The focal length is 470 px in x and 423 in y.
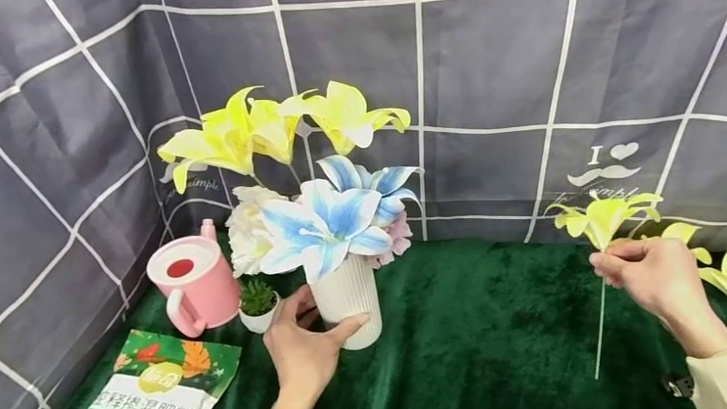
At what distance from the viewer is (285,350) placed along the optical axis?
499 millimetres

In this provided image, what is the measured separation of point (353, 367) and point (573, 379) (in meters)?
0.268

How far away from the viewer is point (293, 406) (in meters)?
0.467

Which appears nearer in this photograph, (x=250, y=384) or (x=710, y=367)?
(x=710, y=367)

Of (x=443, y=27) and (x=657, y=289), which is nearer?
(x=657, y=289)

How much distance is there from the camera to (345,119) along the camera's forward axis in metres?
0.472

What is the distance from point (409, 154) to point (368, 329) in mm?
260

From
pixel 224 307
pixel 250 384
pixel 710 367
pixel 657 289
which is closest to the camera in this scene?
pixel 710 367

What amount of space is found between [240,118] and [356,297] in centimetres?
24.6

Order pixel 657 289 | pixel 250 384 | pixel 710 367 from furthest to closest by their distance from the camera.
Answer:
pixel 250 384 → pixel 657 289 → pixel 710 367

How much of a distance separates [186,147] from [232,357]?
32.3cm

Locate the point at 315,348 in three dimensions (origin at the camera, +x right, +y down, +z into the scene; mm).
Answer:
(-52, 174, 500)

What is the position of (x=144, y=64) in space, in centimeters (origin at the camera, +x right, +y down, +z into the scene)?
(-28.1, -19.9, 62.0)

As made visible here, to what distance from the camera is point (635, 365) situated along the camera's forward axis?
1.760 feet

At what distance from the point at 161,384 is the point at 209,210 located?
32.9 centimetres

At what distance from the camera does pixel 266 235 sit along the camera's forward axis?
43.1cm

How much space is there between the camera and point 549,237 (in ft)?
2.327

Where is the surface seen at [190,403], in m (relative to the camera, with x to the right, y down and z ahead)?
(-0.204, 0.262, 0.546)

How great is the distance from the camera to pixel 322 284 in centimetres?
51.7

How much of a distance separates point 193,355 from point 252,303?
109 millimetres

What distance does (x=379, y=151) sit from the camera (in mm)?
629

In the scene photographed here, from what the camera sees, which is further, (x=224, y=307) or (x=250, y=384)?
(x=224, y=307)

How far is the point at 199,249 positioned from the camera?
24.94 inches
